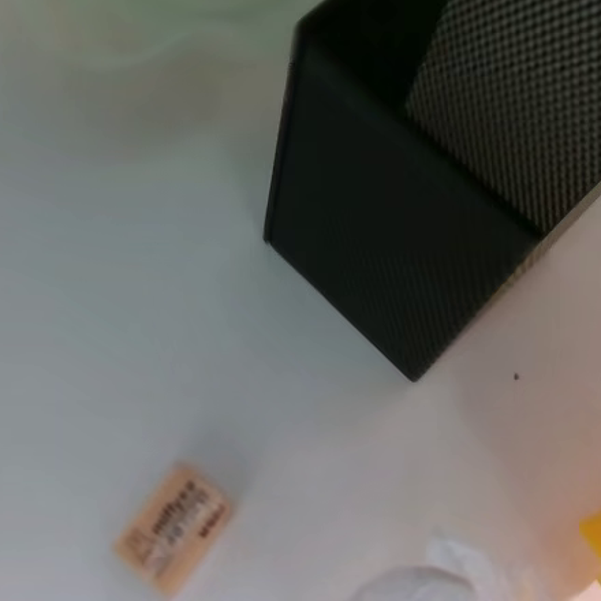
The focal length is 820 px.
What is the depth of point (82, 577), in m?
0.242
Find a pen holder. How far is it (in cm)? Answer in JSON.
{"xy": [435, 219], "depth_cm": 19.0}
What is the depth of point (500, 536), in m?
0.251
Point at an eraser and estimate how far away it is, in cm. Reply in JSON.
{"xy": [176, 532], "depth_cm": 23.8}
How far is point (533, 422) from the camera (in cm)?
26.5
